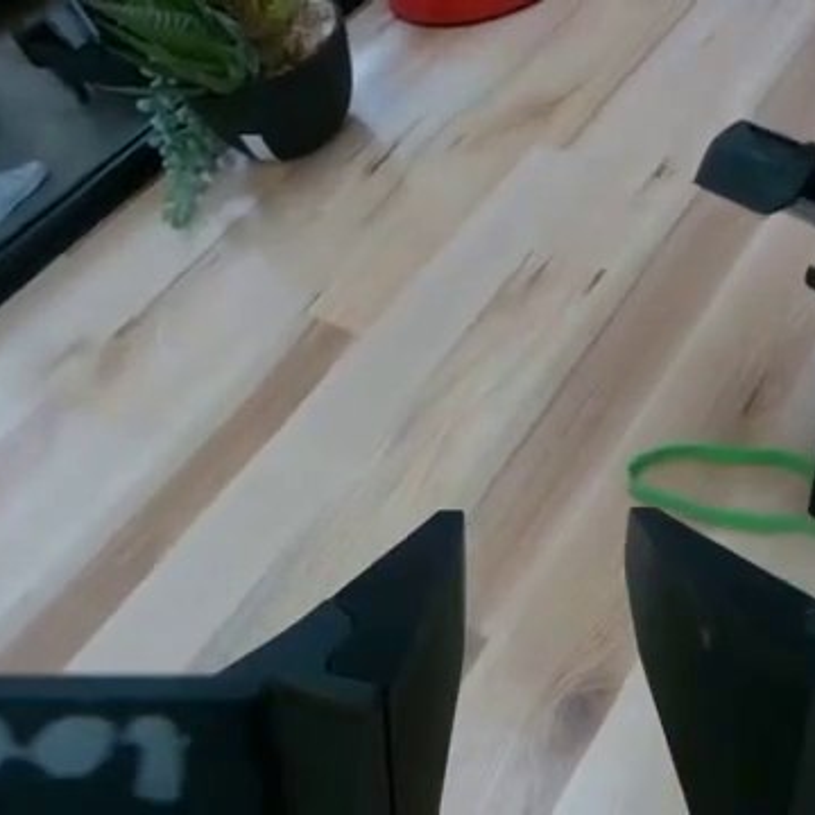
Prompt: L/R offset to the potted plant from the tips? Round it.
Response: For the potted plant: 0.14 meters left.

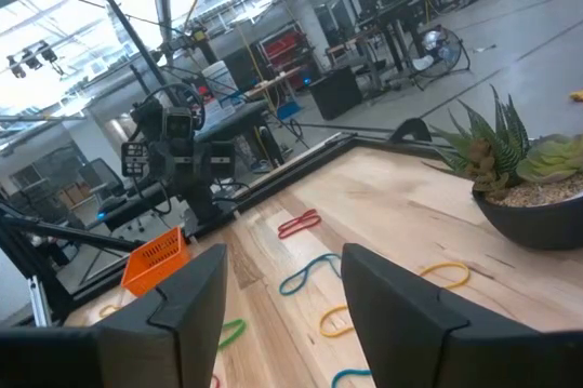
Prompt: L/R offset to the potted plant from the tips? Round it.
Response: For the potted plant: 0.22 meters right.

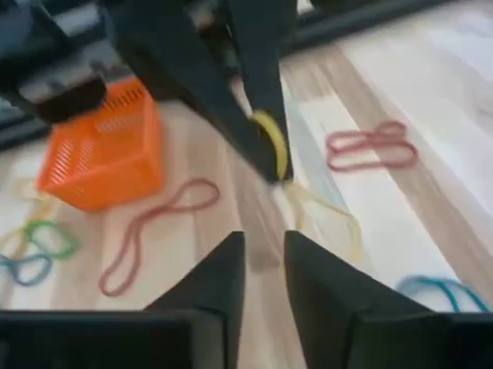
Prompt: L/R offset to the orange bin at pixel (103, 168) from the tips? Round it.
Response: For the orange bin: 0.13 meters left.

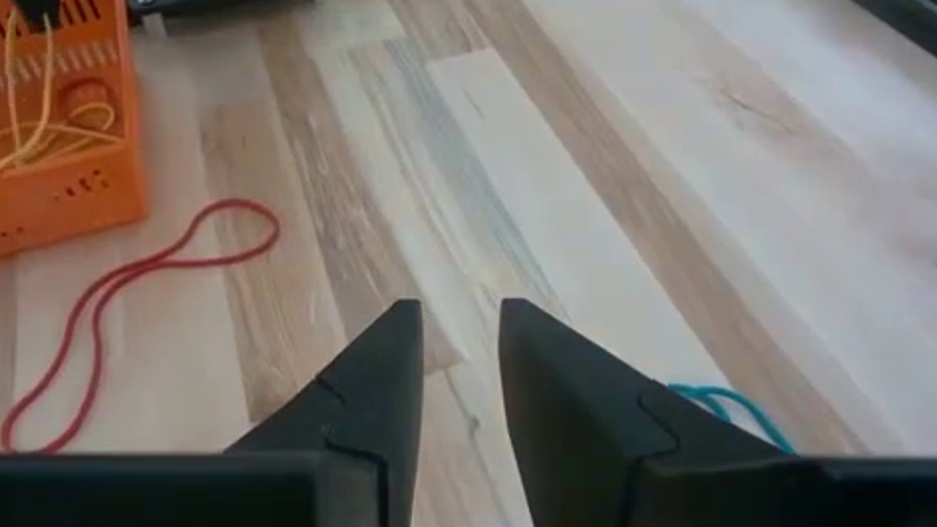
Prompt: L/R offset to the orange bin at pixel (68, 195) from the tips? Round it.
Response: For the orange bin: 0.15 meters left.

